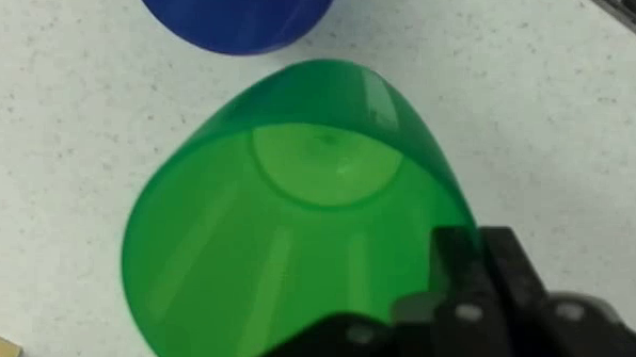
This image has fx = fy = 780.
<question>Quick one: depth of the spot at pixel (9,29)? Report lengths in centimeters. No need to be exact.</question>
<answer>Around 38 cm.</answer>
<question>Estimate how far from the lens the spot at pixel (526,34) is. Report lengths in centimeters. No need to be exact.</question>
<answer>36 cm from the camera.</answer>
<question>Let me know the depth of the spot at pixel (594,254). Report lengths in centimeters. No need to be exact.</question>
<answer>Looks like 42 cm.</answer>
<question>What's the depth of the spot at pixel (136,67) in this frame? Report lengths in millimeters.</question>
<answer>Maybe 382 mm.</answer>
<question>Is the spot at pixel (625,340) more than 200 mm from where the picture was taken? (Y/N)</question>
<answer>N</answer>
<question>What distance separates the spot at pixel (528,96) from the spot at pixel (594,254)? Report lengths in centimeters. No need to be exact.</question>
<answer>They're about 10 cm apart.</answer>
